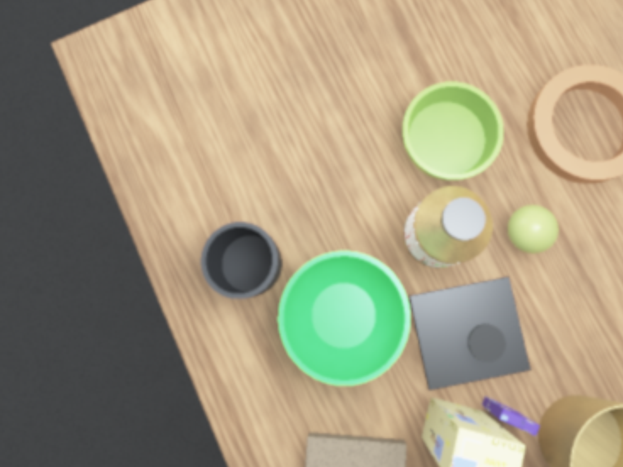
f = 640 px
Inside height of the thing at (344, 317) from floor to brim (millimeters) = 41
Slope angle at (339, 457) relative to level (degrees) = 0
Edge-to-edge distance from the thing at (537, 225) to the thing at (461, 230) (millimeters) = 31
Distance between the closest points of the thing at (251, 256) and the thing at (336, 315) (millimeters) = 11
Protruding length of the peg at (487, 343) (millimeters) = 6
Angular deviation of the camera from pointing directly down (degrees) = 6
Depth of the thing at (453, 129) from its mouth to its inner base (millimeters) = 34
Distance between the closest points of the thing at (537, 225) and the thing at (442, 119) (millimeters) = 47
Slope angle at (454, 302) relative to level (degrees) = 0
